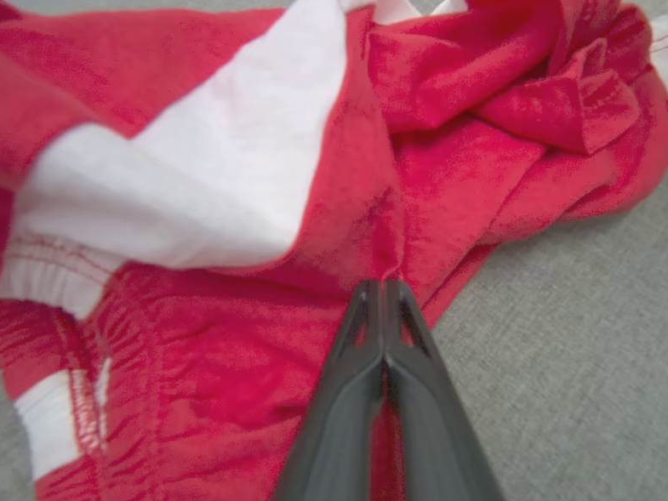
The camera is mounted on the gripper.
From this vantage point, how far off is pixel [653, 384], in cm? 12.5
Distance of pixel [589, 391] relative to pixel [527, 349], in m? 0.024
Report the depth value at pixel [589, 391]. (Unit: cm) 12.5
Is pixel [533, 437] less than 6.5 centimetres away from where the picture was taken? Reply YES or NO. NO.
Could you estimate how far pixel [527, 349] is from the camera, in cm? 13.4
